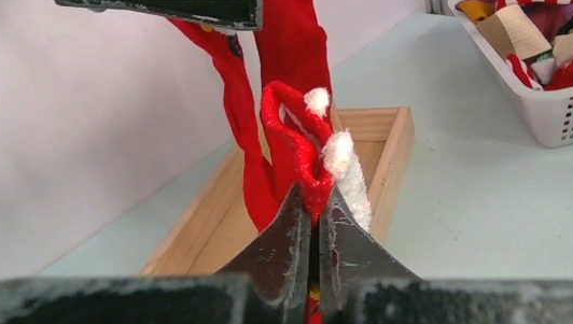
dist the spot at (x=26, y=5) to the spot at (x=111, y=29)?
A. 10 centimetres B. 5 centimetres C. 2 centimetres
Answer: A
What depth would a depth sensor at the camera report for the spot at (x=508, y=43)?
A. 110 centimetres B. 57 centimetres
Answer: B
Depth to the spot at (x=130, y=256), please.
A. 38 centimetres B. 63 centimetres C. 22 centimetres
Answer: B
